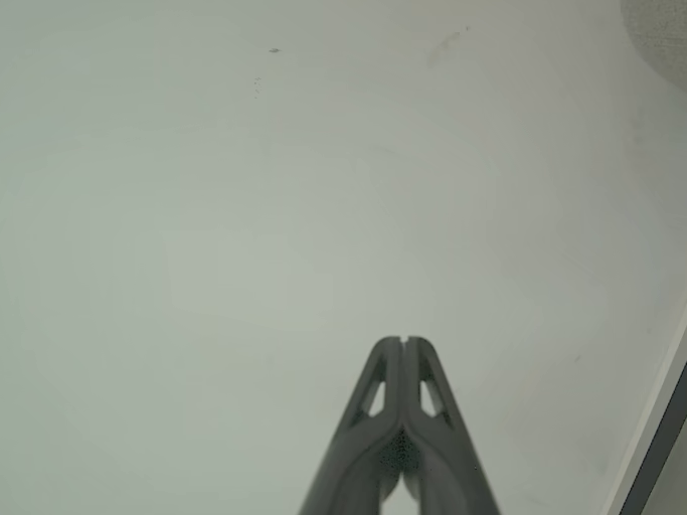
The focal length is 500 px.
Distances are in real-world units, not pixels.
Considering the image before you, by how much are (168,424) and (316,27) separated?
1.750 ft

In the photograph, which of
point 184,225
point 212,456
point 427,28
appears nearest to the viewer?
point 427,28

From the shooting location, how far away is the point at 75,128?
55.7cm

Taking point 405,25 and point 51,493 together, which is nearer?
point 405,25

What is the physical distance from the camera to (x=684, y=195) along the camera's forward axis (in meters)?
0.526

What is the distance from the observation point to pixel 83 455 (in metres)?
0.714

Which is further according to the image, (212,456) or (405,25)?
(212,456)

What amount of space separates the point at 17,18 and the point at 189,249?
0.266 m

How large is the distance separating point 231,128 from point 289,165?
0.219 ft

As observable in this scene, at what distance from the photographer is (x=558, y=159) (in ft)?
1.721

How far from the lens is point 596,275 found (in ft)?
1.857

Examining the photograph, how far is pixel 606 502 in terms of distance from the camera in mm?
693

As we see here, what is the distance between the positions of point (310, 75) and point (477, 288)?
296 mm

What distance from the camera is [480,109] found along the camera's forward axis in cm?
51.5

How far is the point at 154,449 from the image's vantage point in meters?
0.702

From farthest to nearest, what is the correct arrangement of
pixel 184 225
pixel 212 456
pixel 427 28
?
pixel 212 456
pixel 184 225
pixel 427 28

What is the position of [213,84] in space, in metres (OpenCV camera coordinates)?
(-0.128, -0.169, 0.531)

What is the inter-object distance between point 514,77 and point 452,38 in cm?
7.3

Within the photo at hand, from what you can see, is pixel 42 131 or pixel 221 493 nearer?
pixel 42 131

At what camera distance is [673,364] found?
0.599 metres

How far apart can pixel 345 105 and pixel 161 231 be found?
0.251 meters

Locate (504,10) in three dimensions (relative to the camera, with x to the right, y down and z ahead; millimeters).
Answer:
(153, -237, 483)

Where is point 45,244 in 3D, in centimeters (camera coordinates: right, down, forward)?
(-34.0, -1.2, 60.6)
